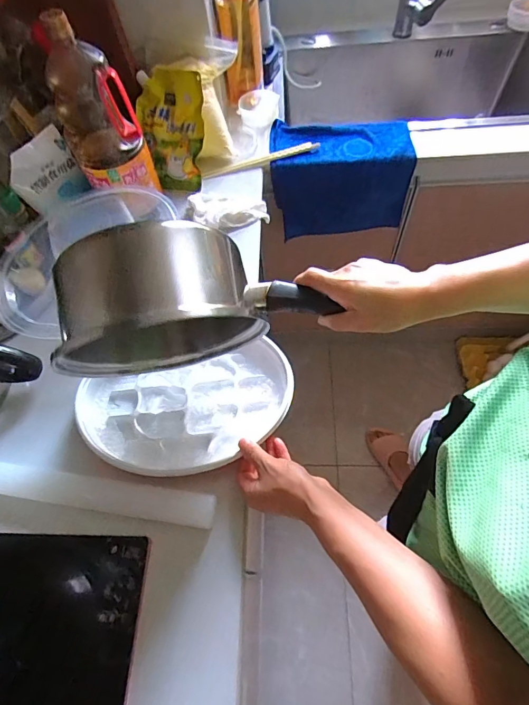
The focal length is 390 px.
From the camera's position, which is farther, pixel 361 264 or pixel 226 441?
pixel 226 441

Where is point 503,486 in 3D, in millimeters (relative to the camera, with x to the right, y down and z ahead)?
(166, 93, 273)

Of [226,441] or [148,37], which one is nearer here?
[226,441]

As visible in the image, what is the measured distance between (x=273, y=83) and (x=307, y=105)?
0.183m

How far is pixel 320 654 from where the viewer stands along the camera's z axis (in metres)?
1.008

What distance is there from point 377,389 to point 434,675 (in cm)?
111.5

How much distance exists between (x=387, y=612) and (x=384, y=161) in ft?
2.461

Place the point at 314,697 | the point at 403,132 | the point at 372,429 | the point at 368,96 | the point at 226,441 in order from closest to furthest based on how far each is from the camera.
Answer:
the point at 226,441, the point at 403,132, the point at 314,697, the point at 368,96, the point at 372,429

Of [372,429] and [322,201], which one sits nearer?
[322,201]

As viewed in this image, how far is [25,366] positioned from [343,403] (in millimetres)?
1013

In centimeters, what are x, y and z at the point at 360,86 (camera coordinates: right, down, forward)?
(26.0, -71.7, 105.7)

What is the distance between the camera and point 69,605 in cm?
54.6

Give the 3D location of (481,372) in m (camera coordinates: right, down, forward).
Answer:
(0.728, 0.068, 1.317)

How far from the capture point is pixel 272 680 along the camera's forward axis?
963 millimetres

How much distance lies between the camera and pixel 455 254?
1023 millimetres

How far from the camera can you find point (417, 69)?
40.95 inches

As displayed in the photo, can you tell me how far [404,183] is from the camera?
0.809m

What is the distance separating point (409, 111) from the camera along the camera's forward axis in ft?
3.750

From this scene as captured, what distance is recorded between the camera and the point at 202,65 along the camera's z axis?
0.709 metres

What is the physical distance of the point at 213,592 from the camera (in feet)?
1.375

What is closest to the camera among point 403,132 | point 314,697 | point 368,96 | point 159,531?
point 159,531

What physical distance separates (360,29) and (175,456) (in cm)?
118.0

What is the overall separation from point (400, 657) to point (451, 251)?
0.960 metres
